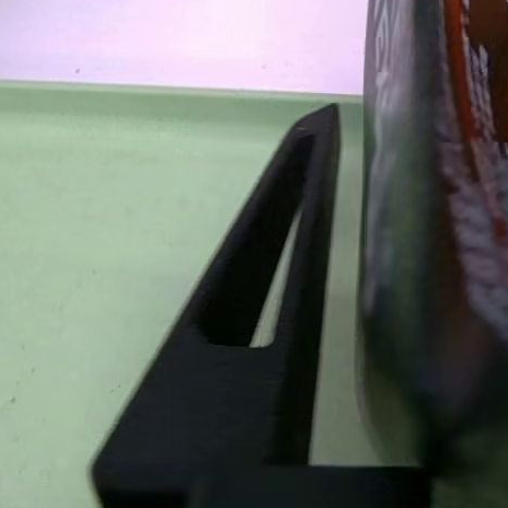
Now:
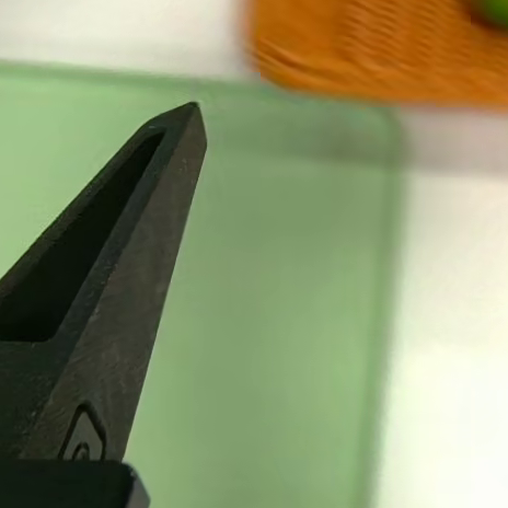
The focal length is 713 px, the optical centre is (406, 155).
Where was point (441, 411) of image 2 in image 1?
out of view
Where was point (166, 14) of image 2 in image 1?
[276, 16]
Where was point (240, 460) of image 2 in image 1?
out of view
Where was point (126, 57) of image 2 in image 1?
[196, 80]
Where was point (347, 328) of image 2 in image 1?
out of view
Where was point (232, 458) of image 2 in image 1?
out of view
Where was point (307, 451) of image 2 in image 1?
out of view
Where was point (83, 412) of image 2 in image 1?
on the gripper
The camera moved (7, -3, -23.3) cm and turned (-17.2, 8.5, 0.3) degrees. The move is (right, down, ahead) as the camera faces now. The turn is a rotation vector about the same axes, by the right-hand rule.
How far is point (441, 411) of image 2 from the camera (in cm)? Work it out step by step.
In image 1: out of view, so can't triangulate
Estimated depth ≈ 36.6 cm
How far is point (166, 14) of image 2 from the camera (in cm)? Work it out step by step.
In image 1: (276, 16)
Lens distortion: small
Without the rotation = (276, 16) rotated by (17.2, -8.5, -0.3) degrees = (138, -239)
Parallax in y = -239 - 14 = -253 px
Pixels from centre = -239 - 155 = -394 px
Depth = (focal length * move down - pixels from centre * move ahead) / parallax = (713 * (-3) - (-394) * (-23.3)) / (-253) = (-2139 - 9180.2) / (-253) = -11319.2 / (-253) = 44.7 cm
